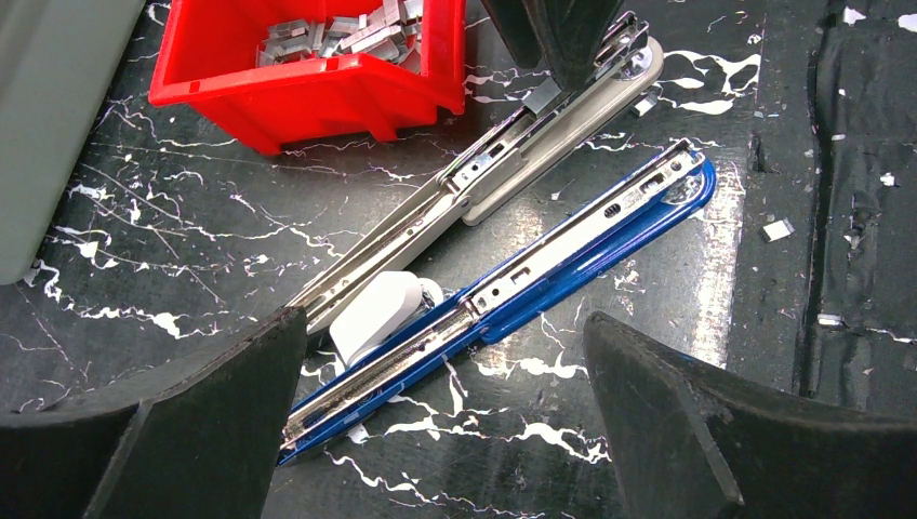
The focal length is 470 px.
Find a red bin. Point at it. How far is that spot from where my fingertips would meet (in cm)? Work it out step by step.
Where the fingertips would meet: at (442, 319), depth ≈ 14.9 cm
Red bin: at (275, 105), depth ≈ 28.0 cm
Forward = object depth - fingertip depth = 28.0 - 14.9 = 13.1 cm
Right of the fingertips ≈ -10.3 cm
Down from the fingertips ≈ -11.3 cm
Straight-line distance = √(forward² + right² + down²) = √(13.1² + (-10.3)² + (-11.3)²) = 20.1 cm
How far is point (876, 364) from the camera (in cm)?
21.2
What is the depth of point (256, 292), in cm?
31.2
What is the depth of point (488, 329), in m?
0.25
